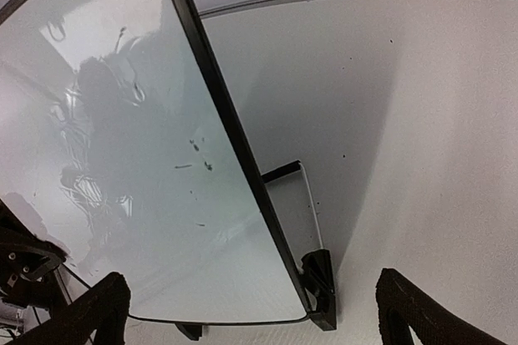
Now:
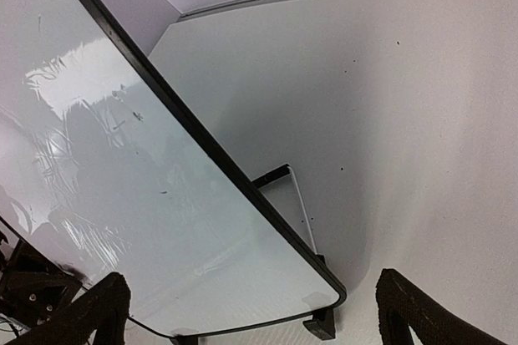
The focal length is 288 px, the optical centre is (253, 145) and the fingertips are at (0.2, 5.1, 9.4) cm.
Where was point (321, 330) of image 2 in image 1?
[324, 321]
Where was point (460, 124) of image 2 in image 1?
[450, 118]
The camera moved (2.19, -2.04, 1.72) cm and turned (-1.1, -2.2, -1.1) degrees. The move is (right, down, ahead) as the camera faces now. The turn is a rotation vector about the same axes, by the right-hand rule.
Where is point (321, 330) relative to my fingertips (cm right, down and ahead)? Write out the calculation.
In image 1: (324, 321)
Lens distortion: too large to triangulate
Estimated depth ≈ 19.0 cm
Right of the camera ≈ 5.4 cm
Down from the camera ≈ 14.6 cm
From the fingertips = (right, down, depth) − fingertips = (5.4, 14.6, 19.0) − (0.2, 5.1, 9.4) = (5.2, 9.5, 9.6) cm
If I closed now, would that point be between the fingertips? no
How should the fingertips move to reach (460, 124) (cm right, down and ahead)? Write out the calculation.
In image 1: (450, 118)
Lens distortion: too large to triangulate
Estimated depth ≈ 21.4 cm
Right of the camera ≈ 18.8 cm
Down from the camera ≈ -1.9 cm
From the fingertips = (right, down, depth) − fingertips = (18.8, -1.9, 21.4) − (0.2, 5.1, 9.4) = (18.6, -7.0, 12.0) cm
If I closed now, would that point be between the fingertips? no
